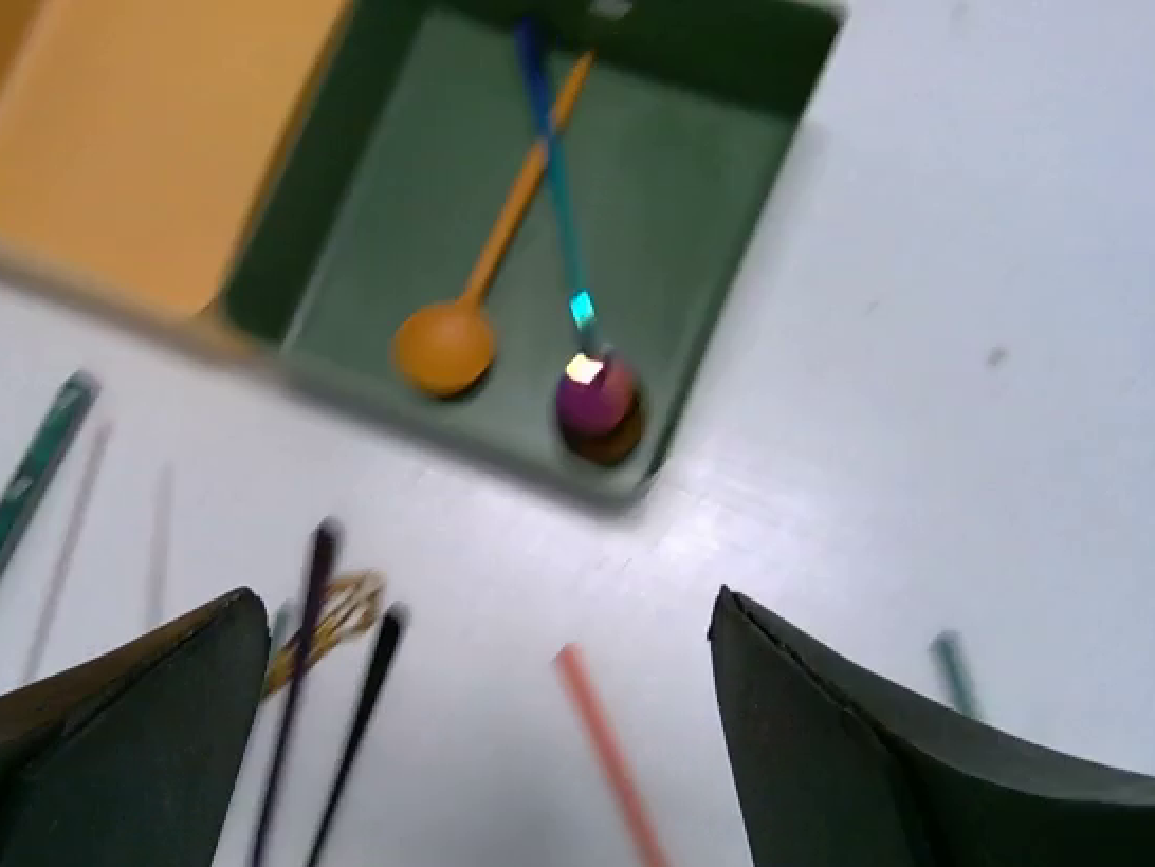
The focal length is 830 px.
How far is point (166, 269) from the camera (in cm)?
38.4
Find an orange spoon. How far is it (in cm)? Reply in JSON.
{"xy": [445, 343], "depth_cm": 35.4}
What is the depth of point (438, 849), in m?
0.34
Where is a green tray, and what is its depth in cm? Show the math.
Location: (411, 146)
Endpoints: (319, 98), (734, 266)
Size in the image = √((734 − 319)² + (266 − 98)²) = 448 px
Physical size ≈ 18.8 cm
Depth = focal length × physical size / size in the image = 830 × 18.8 / 448 = 34.8 cm
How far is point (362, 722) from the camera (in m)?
0.35
